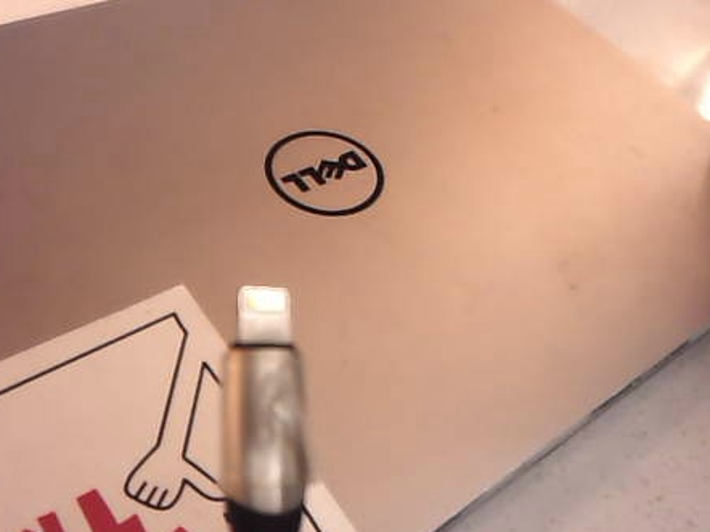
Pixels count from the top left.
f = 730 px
Q: What distance separates the surface at x=617, y=302 from the camera? [m] Format: JSON
A: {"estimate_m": 0.233}
Q: What depth would a depth sensor at the camera report for the surface at x=489, y=26? [m] Format: JSON
A: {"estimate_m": 0.321}
Q: Tell me which of the surface at x=124, y=134 and the surface at x=37, y=513 sits nearer to the lens. Format: JSON
A: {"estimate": "surface at x=37, y=513"}
Q: what's the real distance the surface at x=111, y=450 to the surface at x=620, y=184
[m] Format: JSON
A: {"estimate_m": 0.197}
Q: As seen in the photo, which lies farther from the camera: the surface at x=620, y=184 or the surface at x=111, y=450? Format: JSON
A: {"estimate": "surface at x=620, y=184"}
Q: Depth of the surface at x=484, y=452 from the viewer? [m] Format: JSON
A: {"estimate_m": 0.192}
Q: Find the real distance, not the image one, between the surface at x=37, y=513 and the surface at x=124, y=134. [m] Format: JSON
A: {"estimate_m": 0.126}
Q: how far apart the surface at x=484, y=452 and the surface at x=617, y=302
[m] Format: JSON
A: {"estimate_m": 0.075}
